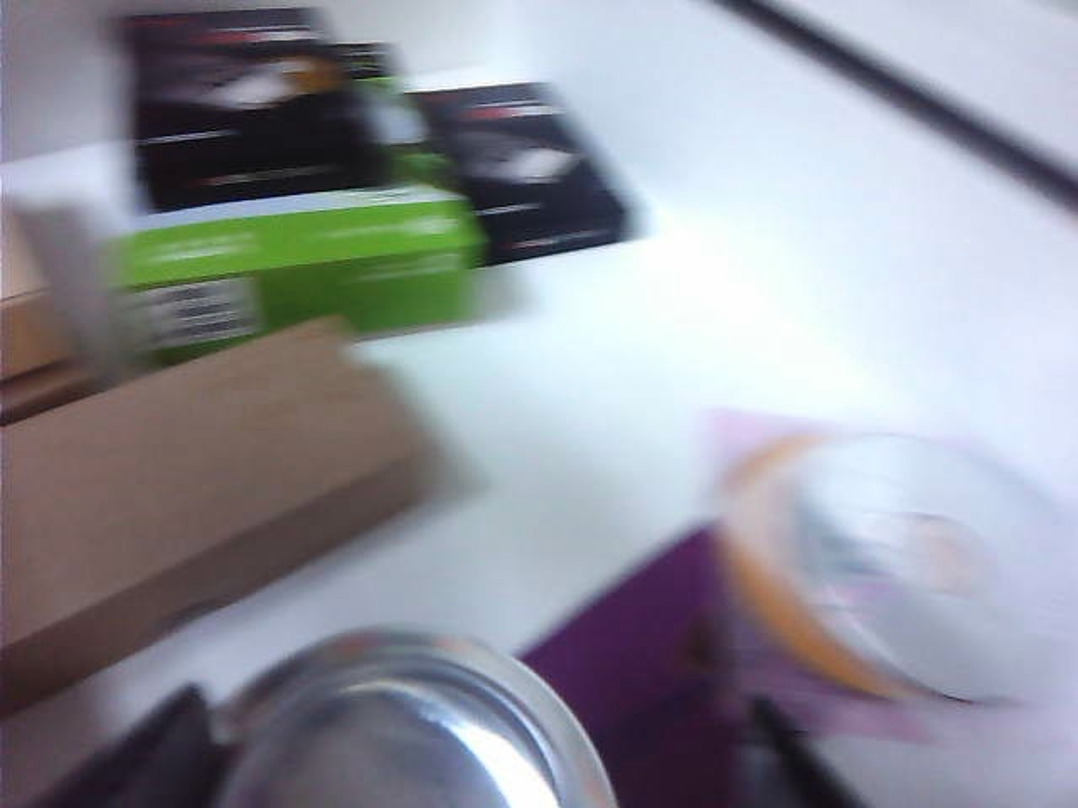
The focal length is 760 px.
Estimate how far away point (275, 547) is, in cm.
25.6
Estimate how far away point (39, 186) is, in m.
0.392
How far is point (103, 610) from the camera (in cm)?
22.5
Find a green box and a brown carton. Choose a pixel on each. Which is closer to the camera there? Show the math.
Green box: pixel (295, 260), depth ≈ 31.8 cm
Brown carton: pixel (187, 489), depth ≈ 24.8 cm
Compare the depths: 24.8 < 31.8
Closer to the camera: brown carton
